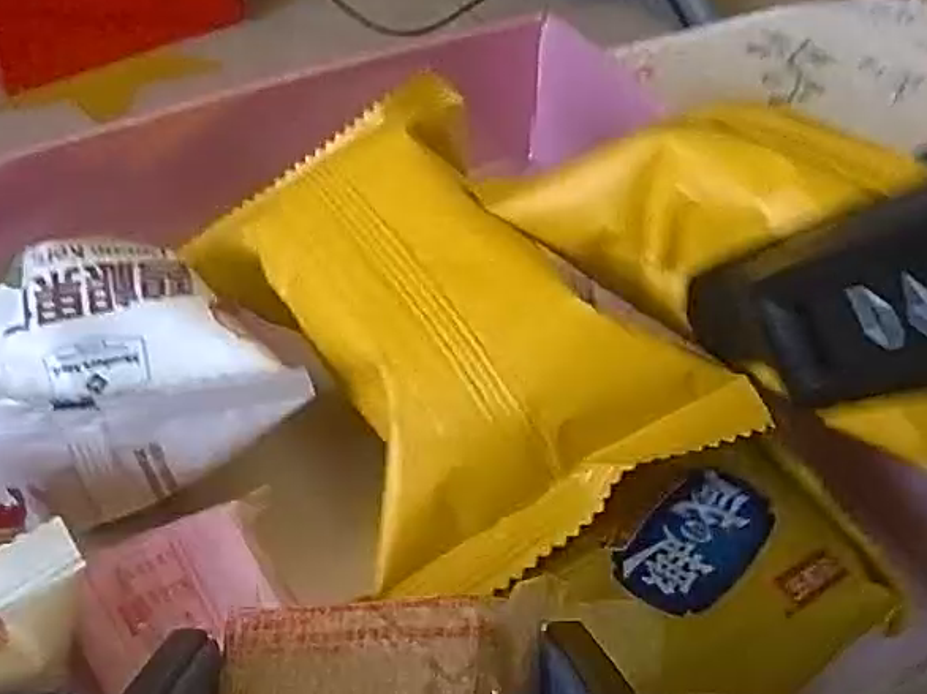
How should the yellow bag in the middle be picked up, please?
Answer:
Grip it gently around the middle so the wrapper doesn't tear and the contents aren't crushed.
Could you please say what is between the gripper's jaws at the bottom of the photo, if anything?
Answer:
A tan packet with reddish markings
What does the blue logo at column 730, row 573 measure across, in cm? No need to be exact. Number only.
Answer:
2
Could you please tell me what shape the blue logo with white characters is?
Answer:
Roughly a rounded rectangle
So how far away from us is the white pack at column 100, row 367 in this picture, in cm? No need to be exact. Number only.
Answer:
21
